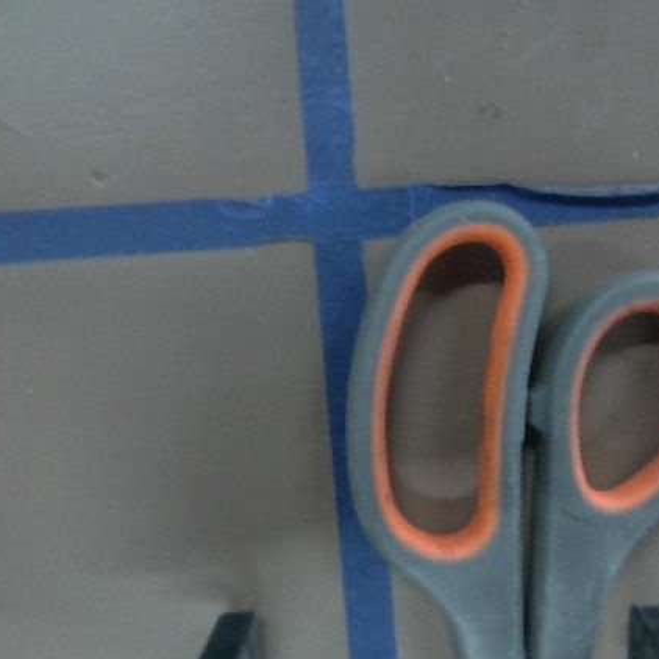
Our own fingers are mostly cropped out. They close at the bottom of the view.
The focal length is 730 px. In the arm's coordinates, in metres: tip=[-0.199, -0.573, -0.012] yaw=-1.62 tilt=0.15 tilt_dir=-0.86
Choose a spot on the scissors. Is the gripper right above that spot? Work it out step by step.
Scissors: at (519, 592)
Spot straight below the gripper: (439, 638)
Offset right in the picture ≈ 0.011 m
Offset up in the picture ≈ 0.017 m
Picture right, in the arm's axes = (cos(yaw), sin(yaw)) = (cos(-1.62), sin(-1.62)) = (-0.049, -0.999)
Picture up, in the arm's axes = (-sin(yaw), cos(yaw)) = (0.999, -0.049)
Move = offset right · picture right + offset up · picture up = 0.011 · (-0.049, -0.999) + 0.017 · (0.999, -0.049) = (0.016, -0.012) m
Target = tip + move = (-0.199, -0.573) + (0.016, -0.012) = (-0.183, -0.585) m
Length of the move = √(0.016² + (-0.012)²) = 0.02000 m
Lined up (within 0.02 m)? 0.02000 ≥ 0.02, so no
